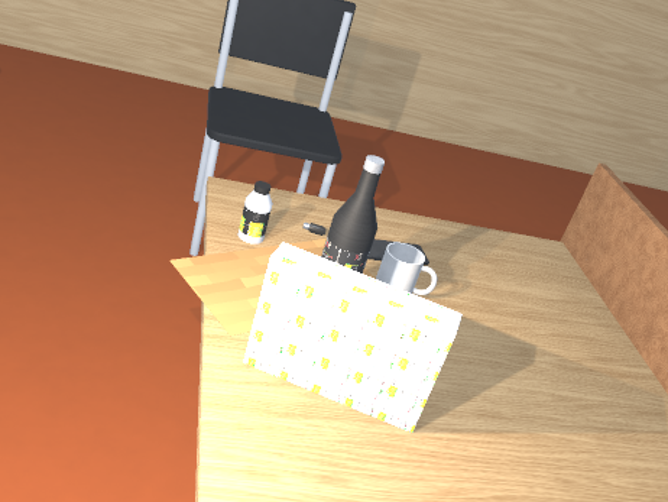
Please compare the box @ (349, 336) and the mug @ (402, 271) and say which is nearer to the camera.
the box
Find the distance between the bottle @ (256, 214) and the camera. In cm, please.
142.1 centimeters
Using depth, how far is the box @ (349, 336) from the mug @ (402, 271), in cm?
32.6 centimeters
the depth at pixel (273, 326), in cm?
110.3 centimeters
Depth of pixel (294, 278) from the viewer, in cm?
105.7 centimeters
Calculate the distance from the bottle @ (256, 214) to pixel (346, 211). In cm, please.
27.1 centimeters
